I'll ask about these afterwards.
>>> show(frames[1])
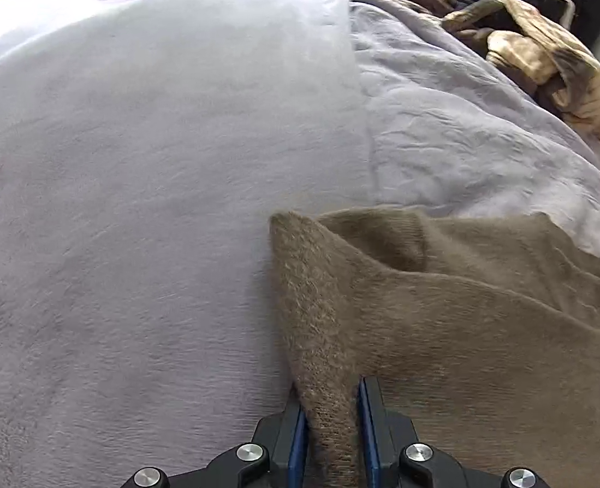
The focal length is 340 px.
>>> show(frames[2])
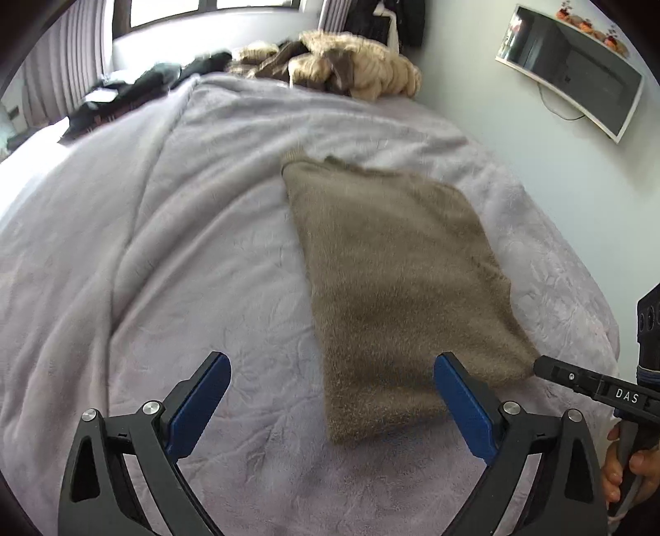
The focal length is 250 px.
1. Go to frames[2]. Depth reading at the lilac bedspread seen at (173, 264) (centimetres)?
About 21.0 centimetres
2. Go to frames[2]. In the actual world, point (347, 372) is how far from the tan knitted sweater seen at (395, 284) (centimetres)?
About 7.3 centimetres
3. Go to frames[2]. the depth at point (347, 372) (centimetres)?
About 15.0 centimetres
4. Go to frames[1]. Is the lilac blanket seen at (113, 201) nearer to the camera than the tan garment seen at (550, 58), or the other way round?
The lilac blanket
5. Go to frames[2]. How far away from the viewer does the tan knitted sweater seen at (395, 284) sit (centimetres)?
About 18.4 centimetres
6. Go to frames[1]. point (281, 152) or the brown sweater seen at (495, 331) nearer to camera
The brown sweater seen at (495, 331)
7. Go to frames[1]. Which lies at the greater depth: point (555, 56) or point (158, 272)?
Point (555, 56)
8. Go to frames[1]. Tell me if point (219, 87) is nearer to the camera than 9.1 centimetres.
No
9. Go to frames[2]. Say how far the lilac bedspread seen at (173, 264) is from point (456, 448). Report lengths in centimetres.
About 29.3 centimetres
